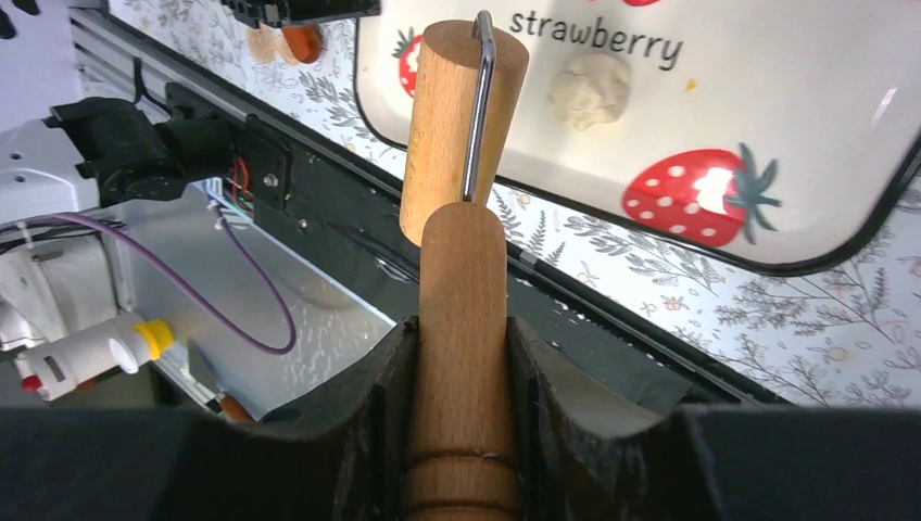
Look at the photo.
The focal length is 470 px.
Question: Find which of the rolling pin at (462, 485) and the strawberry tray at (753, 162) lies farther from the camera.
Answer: The strawberry tray

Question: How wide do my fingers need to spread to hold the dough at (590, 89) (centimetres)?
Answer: ~5 cm

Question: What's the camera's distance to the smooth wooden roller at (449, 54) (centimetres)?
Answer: ~16 cm

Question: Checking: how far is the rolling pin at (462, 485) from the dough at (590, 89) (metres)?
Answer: ~0.27 m

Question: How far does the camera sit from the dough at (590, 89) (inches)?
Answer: ~12 in

